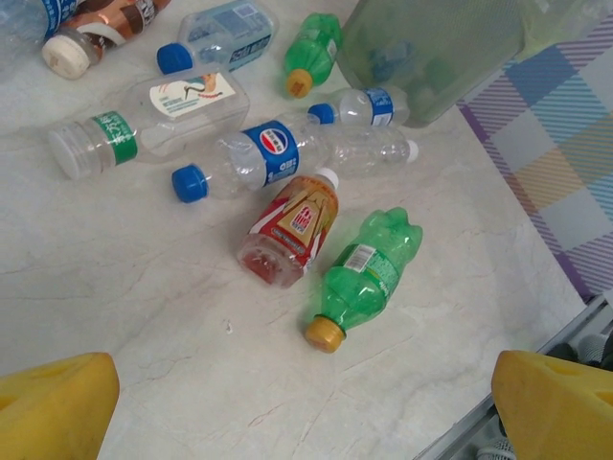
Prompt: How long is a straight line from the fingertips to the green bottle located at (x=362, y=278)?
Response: Estimated at 237 millimetres.

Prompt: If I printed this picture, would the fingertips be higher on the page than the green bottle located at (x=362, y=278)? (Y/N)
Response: N.

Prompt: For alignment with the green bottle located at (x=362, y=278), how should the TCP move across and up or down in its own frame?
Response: It's 53 millimetres to the right and 106 millimetres down in the gripper's frame.

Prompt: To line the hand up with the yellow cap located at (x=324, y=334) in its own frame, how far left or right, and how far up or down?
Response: Aligning the claw with the yellow cap located at (x=324, y=334) in the gripper's own frame takes 19 millimetres to the right and 140 millimetres down.

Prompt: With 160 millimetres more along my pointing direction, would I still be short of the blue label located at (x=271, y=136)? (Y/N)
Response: Y

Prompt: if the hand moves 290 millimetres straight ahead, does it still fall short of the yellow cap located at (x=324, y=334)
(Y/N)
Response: N

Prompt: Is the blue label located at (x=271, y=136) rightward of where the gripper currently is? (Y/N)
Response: N

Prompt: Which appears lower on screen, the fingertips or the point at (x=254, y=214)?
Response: In the camera image, the fingertips appear lower than the point at (x=254, y=214).

